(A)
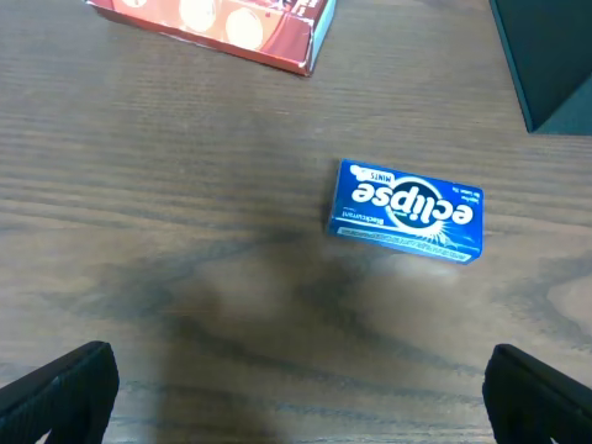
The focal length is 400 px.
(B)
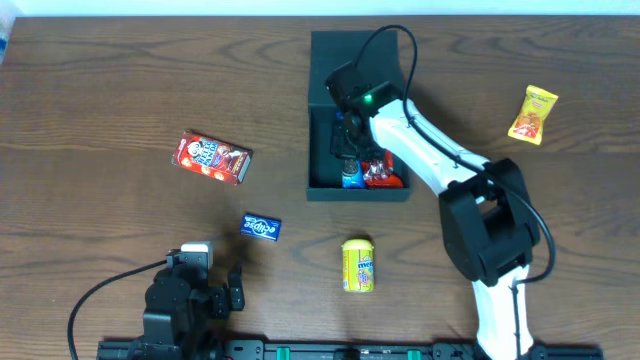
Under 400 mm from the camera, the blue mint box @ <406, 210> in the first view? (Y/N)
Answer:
Y
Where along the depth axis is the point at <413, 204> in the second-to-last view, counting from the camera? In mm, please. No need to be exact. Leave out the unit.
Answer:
200
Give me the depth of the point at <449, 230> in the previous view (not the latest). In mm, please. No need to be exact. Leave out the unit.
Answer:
197
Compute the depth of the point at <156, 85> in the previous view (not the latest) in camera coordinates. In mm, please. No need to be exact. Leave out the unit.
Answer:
245
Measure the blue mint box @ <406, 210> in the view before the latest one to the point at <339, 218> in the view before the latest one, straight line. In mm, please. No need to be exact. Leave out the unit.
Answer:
34
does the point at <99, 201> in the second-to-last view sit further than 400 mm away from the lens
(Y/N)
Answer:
N
